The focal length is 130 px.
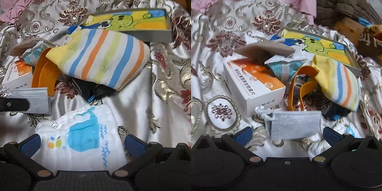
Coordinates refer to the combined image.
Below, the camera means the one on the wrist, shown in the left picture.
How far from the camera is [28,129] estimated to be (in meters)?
0.201

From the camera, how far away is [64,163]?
0.134 m

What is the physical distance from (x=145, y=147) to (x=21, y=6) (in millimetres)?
1186

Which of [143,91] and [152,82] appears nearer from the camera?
[152,82]

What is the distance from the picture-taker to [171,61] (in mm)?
258

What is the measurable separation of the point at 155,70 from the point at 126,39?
2.86 inches

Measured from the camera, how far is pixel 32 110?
0.213m

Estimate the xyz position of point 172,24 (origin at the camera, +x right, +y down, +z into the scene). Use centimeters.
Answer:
(23.6, -21.2, 30.2)

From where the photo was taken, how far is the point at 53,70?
25.2cm

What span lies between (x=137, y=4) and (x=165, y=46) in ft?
1.596

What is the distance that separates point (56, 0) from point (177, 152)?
81.1 cm

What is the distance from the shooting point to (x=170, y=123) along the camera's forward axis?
6.05 inches

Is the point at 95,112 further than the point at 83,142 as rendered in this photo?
Yes

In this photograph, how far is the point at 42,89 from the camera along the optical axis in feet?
0.681

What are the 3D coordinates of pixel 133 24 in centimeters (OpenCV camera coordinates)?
(13.8, -24.9, 40.1)

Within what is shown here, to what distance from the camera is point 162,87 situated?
185 millimetres

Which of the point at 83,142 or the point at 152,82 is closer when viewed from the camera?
the point at 83,142

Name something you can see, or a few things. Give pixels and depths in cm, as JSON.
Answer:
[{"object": "picture tray", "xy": [159, 36], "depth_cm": 27.4}, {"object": "whale cloth", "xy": [81, 140], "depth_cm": 15.3}, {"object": "dark sock", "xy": [90, 88], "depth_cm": 22.1}]
